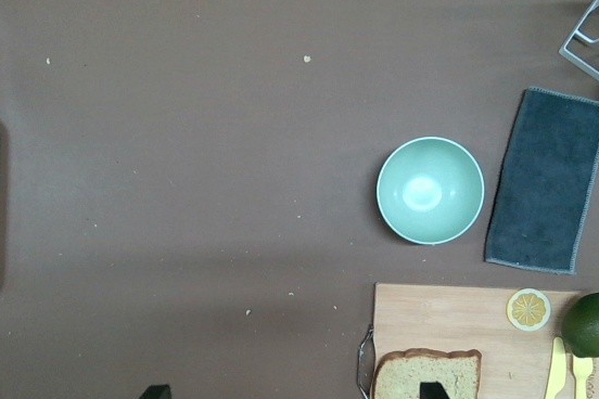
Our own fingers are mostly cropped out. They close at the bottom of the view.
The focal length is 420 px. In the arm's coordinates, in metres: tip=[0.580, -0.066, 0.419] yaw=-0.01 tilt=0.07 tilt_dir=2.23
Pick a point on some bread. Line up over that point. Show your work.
Bread: pixel (403, 370)
Spot straight below the gripper: (328, 263)
Offset right in the picture ≈ 0.098 m
Offset up in the picture ≈ -0.140 m
Picture right, in the arm's axes = (cos(yaw), sin(yaw)) = (cos(-0.01), sin(-0.01)) = (1.000, -0.010)
Picture up, in the arm's axes = (-sin(yaw), cos(yaw)) = (0.010, 1.000)
Move = offset right × picture right + offset up × picture up = 0.098 × (1.000, -0.010) + (-0.140) × (0.010, 1.000) = (0.097, -0.141) m
Goal = tip + move = (0.580, -0.066) + (0.097, -0.141) = (0.677, -0.207) m
Distance to move = √(0.097² + (-0.141)²) = 0.171 m
Lined up before moving (within 0.02 m)? 0.171 ≥ 0.02, so no
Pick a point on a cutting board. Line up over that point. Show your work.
Cutting board: pixel (446, 319)
Spot straight below the gripper: (328, 263)
Offset right in the picture ≈ 0.160 m
Offset up in the picture ≈ -0.076 m
Picture right, in the arm's axes = (cos(yaw), sin(yaw)) = (cos(-0.01), sin(-0.01)) = (1.000, -0.010)
Picture up, in the arm's axes = (-sin(yaw), cos(yaw)) = (0.010, 1.000)
Move = offset right × picture right + offset up × picture up = 0.160 × (1.000, -0.010) + (-0.076) × (0.010, 1.000) = (0.159, -0.078) m
Goal = tip + move = (0.580, -0.066) + (0.159, -0.078) = (0.739, -0.144) m
Distance to move = √(0.159² + (-0.078)²) = 0.177 m
Lined up before moving (within 0.02 m)? 0.177 ≥ 0.02, so no
